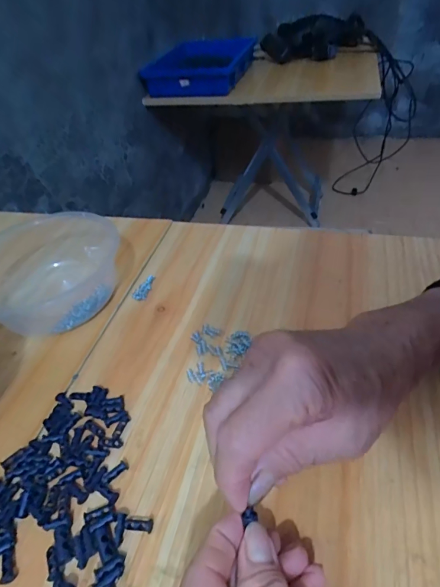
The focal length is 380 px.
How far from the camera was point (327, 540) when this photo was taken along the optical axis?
212mm

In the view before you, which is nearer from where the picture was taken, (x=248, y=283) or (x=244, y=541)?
(x=244, y=541)

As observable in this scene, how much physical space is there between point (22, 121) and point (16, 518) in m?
0.639

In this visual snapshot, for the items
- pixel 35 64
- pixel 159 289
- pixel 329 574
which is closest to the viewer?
pixel 329 574

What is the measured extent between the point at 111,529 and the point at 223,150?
1.463 metres

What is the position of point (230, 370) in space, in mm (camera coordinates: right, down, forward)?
(9, 61, 300)

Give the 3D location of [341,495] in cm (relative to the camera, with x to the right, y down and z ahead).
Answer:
(7.2, 12.0, 22.5)

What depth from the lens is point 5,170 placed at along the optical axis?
0.630 m

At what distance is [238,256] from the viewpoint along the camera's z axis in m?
0.415

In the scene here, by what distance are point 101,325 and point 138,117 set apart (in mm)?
836

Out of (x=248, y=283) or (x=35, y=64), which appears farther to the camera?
(x=35, y=64)

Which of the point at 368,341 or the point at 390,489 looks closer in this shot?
the point at 368,341

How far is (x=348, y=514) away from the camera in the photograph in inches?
8.62

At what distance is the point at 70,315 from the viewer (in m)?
0.348

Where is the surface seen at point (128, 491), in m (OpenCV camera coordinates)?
(-0.058, 0.125, 0.240)

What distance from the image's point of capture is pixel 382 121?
176.5 centimetres

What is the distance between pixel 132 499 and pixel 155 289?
0.642 feet

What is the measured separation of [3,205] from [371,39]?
1.157 meters

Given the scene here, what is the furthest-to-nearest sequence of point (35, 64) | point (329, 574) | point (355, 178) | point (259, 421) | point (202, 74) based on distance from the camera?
point (355, 178) → point (202, 74) → point (35, 64) → point (329, 574) → point (259, 421)

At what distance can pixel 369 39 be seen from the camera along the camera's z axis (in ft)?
3.739

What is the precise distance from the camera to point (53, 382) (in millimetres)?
307

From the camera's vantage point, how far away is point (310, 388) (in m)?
0.169

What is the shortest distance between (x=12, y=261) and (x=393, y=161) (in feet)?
4.854
